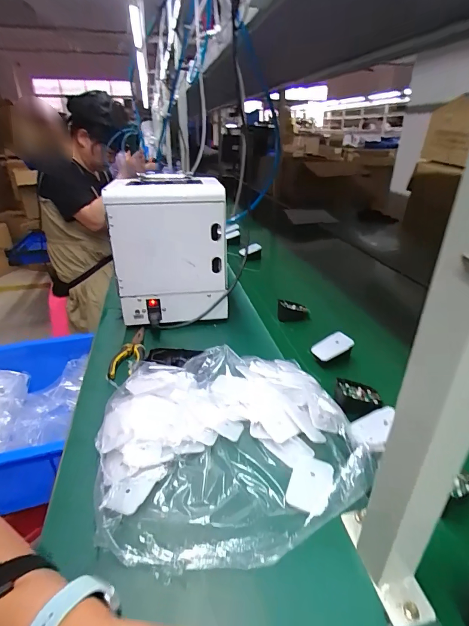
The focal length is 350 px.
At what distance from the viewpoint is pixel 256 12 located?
593 mm

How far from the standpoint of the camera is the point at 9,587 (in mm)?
239

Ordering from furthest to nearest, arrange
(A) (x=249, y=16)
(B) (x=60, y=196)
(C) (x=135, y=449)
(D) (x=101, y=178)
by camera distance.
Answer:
(D) (x=101, y=178), (B) (x=60, y=196), (A) (x=249, y=16), (C) (x=135, y=449)

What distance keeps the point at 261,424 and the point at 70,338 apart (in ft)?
2.18

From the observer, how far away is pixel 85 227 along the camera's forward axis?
1.32 meters

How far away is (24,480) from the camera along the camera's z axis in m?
0.62

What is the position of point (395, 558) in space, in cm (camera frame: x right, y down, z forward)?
(14.3, 21.8, 31.4)

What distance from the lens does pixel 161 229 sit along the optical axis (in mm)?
645

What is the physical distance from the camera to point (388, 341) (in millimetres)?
1050

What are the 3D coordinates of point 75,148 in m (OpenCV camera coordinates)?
(-0.608, -0.631, 1.351)

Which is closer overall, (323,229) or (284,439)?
(284,439)

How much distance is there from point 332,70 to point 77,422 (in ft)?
4.69

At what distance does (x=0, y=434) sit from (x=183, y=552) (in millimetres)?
535

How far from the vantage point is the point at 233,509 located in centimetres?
37.4

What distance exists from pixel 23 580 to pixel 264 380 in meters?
0.35

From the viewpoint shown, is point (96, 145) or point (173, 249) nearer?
point (173, 249)

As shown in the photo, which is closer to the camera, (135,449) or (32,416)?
(135,449)

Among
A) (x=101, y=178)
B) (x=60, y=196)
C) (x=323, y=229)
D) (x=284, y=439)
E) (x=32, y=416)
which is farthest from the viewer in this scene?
(x=323, y=229)

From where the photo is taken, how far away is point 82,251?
1385 mm

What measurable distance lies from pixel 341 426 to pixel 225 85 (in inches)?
42.62

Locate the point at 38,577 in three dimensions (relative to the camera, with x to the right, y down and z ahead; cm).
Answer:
(-13.9, 18.8, 25.1)

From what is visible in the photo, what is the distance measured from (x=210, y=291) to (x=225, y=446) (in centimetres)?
33.9

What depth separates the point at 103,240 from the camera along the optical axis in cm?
135.7
